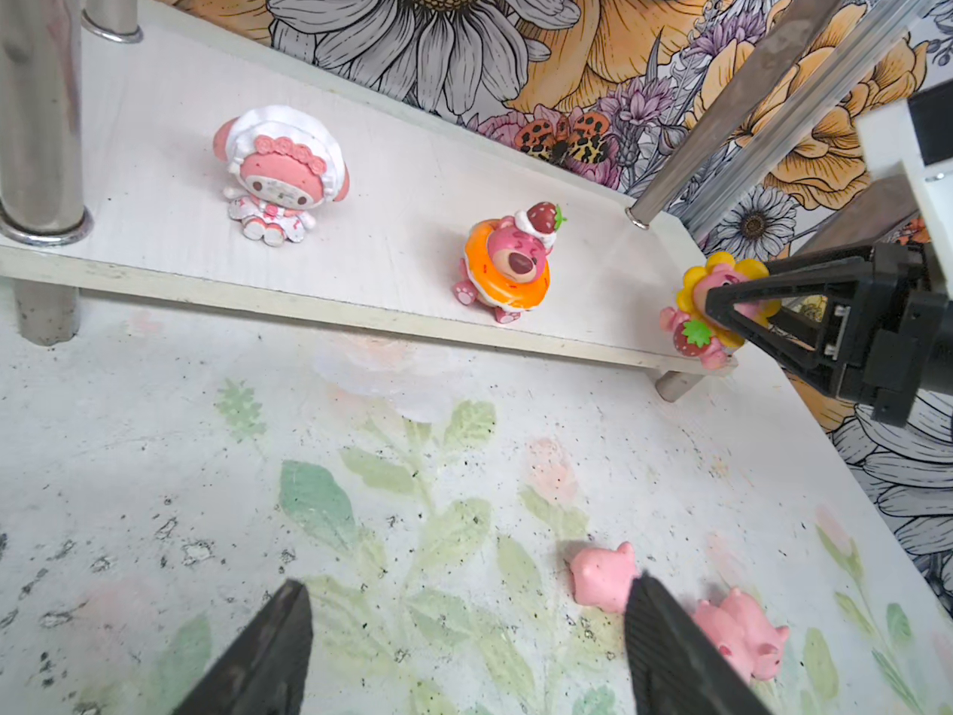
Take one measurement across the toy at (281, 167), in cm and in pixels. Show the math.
True size ≈ 6.3 cm
Edge pixels: (266, 107), (300, 241)
Apparent size = √((300 - 266)² + (241 - 107)²) = 138 px
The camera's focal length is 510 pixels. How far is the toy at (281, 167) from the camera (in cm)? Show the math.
Distance from the camera = focal length · true size / apparent size = 510 · 6.3 / 138 = 23.3 cm
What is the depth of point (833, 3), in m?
0.396
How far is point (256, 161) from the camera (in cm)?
22.0
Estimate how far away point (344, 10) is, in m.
0.537
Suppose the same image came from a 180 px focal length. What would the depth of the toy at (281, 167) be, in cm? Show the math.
Distance from the camera = focal length · true size / apparent size = 180 · 6.3 / 138 = 8.2 cm
